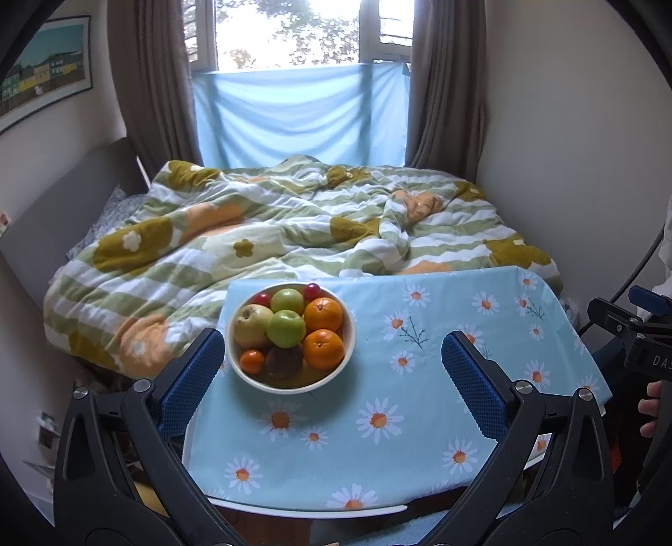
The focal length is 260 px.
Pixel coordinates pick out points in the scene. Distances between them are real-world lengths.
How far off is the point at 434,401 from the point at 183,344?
0.602m

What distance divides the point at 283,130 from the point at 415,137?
0.794 m

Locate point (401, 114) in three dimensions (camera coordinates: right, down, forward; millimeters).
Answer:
(419, -889, 1400)

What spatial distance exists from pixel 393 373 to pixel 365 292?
0.166 metres

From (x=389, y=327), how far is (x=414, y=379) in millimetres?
101

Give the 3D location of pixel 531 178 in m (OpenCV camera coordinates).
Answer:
(0.899, -0.359, 0.888)

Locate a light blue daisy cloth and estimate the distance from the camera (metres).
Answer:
(399,399), 0.319 metres

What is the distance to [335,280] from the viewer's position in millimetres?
500

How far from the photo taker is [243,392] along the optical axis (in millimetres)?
325

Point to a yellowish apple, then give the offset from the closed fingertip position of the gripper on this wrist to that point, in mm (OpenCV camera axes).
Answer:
[252,325], offset (-115, 62, 213)

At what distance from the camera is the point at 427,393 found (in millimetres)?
321

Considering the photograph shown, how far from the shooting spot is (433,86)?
3.666 ft

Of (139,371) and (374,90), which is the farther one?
(374,90)

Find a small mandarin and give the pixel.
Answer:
[252, 361]

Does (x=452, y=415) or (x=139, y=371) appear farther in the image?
(x=139, y=371)

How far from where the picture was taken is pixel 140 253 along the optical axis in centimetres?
72.8

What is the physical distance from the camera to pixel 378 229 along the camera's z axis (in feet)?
2.853

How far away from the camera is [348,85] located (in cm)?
127.1

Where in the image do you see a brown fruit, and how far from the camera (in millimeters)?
[283, 361], 328 millimeters

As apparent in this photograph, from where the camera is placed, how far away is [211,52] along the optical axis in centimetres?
103.1
